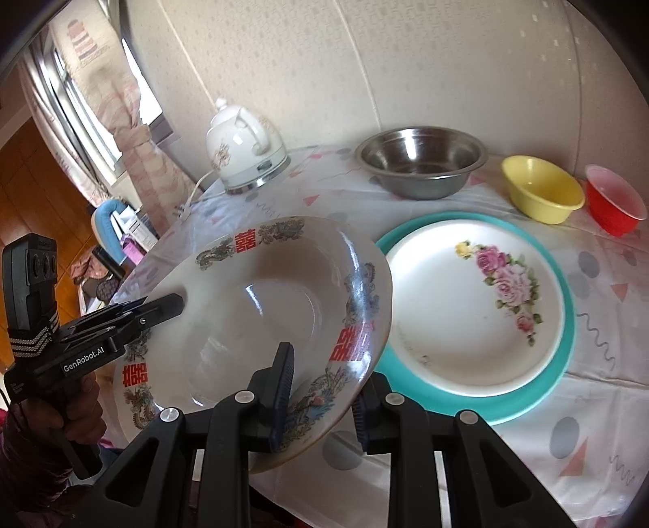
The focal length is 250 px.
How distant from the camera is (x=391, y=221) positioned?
26.6 cm

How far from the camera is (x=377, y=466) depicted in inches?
4.99

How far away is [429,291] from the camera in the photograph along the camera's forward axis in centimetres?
18.6

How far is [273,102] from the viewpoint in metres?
0.431

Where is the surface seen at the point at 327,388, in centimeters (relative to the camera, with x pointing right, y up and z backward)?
(0.3, -4.0, -9.0)

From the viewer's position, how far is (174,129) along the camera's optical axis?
58.9 centimetres

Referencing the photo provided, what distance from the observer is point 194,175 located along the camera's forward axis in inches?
29.57

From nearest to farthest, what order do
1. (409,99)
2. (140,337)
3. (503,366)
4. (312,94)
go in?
(503,366)
(140,337)
(409,99)
(312,94)

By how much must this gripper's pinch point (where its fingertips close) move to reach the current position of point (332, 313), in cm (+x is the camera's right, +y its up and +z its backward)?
(0.5, 2.1, -0.2)

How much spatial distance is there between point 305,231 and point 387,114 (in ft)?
1.184

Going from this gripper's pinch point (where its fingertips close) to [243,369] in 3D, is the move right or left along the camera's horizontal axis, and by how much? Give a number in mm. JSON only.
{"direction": "left", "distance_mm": 47}

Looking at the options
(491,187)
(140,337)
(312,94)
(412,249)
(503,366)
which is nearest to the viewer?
(503,366)

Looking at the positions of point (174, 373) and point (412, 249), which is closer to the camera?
point (174, 373)

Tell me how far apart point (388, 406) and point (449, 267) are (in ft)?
0.522

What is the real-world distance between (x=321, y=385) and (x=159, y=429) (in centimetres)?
6.3

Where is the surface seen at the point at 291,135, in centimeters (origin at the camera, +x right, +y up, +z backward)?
(-6.4, 33.4, -49.1)

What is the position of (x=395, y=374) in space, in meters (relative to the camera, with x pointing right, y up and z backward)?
(0.051, -0.062, -0.156)

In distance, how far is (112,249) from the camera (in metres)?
1.125

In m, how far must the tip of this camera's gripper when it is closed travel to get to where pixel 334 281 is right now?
0.040

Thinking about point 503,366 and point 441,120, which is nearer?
point 503,366

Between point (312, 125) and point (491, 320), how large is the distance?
49.0cm

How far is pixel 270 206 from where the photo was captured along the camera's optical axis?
375 millimetres

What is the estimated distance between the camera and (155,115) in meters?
0.645

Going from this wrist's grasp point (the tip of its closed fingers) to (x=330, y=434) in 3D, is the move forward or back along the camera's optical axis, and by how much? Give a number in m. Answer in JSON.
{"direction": "forward", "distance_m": 0.021}

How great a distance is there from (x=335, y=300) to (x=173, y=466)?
10.9 centimetres

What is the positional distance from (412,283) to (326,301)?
0.088 meters
